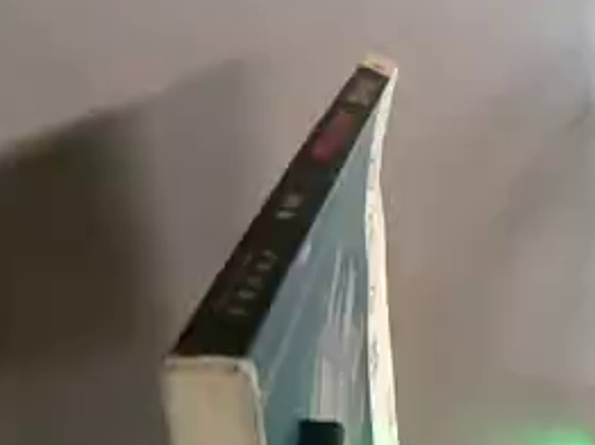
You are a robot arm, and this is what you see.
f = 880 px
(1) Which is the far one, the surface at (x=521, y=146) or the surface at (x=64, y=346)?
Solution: The surface at (x=521, y=146)
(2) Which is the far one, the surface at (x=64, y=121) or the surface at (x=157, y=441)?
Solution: The surface at (x=157, y=441)
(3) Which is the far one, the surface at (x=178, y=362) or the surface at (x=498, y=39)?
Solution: The surface at (x=498, y=39)
